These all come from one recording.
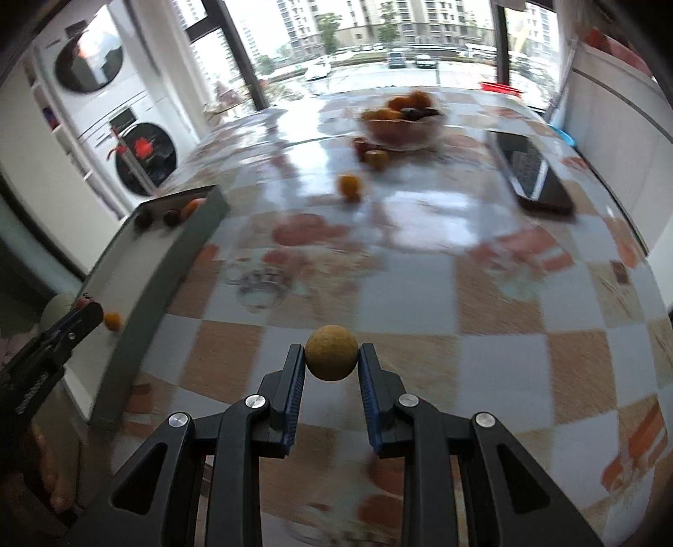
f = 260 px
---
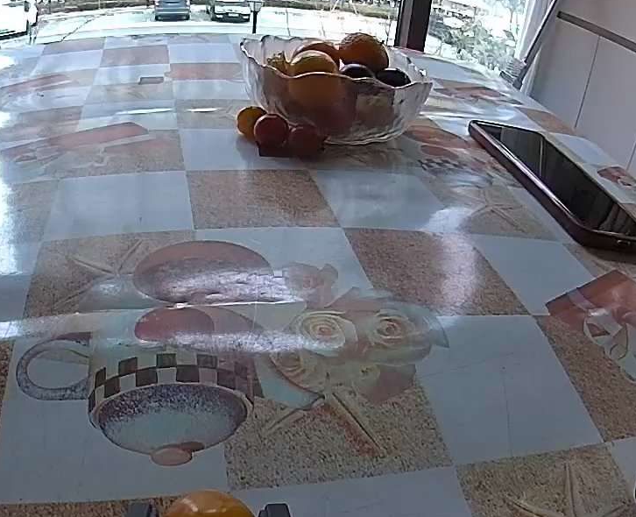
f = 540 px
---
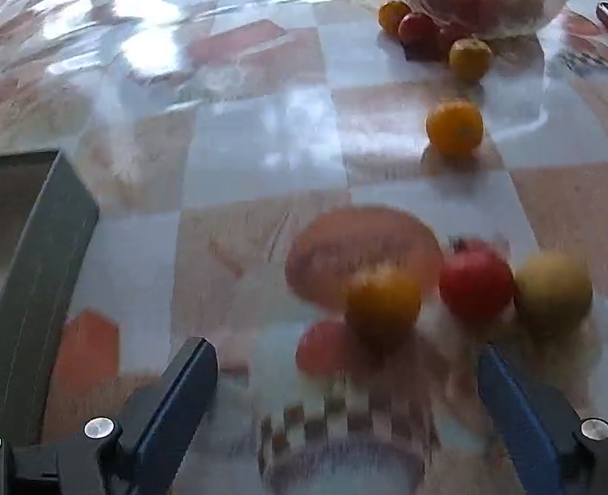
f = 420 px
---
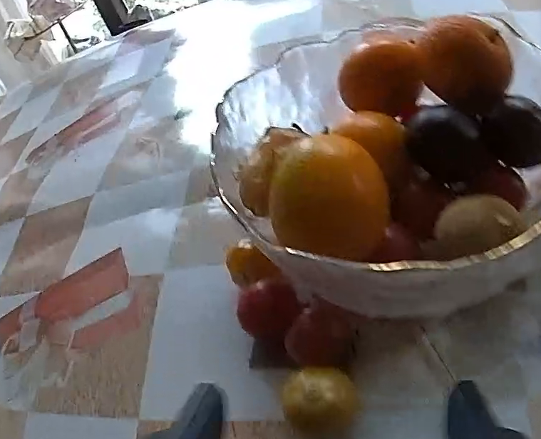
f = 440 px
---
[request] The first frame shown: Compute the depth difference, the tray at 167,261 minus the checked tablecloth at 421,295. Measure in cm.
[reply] Approximately 4.6 centimeters.
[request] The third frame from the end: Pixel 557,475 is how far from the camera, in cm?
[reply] Approximately 15.0 centimeters.
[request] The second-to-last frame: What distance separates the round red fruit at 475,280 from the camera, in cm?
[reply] Approximately 11.2 centimeters.
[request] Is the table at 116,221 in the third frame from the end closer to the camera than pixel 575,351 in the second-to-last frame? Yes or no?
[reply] No.
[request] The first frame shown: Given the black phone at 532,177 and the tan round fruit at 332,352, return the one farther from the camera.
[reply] The black phone.
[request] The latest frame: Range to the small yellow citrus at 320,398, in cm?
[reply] Approximately 10.8 centimeters.
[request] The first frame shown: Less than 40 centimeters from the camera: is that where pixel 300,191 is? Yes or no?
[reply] Yes.
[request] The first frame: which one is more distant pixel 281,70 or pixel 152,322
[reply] Pixel 281,70.
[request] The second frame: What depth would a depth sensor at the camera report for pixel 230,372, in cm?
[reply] Approximately 16.2 centimeters.
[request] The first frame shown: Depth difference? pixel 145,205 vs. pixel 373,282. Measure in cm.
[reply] Approximately 14.7 centimeters.
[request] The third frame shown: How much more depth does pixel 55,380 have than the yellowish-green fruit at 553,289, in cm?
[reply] Approximately 2.1 centimeters.
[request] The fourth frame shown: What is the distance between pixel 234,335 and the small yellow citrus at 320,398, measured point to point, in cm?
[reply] Approximately 5.2 centimeters.
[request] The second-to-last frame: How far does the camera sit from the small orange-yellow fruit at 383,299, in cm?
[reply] Approximately 11.2 centimeters.
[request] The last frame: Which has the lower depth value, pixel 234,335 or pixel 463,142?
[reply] Pixel 463,142.
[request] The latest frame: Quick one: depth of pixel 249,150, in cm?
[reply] Approximately 14.7 centimeters.
